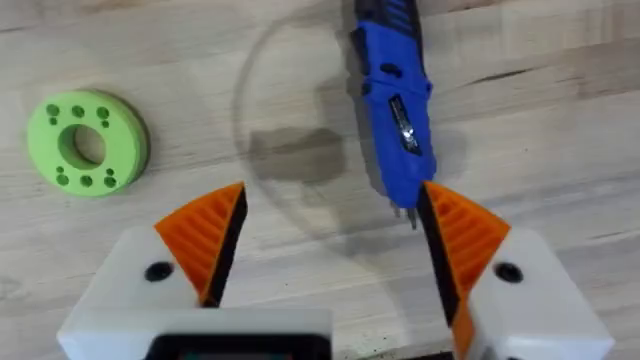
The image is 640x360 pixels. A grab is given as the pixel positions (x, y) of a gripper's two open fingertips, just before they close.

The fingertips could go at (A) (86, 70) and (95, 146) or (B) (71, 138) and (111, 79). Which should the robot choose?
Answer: A

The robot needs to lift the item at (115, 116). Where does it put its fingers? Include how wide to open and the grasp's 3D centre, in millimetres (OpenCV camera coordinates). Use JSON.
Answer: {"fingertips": [[65, 80], [94, 140]], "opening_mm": 52, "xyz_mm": [-204, -53, 305]}

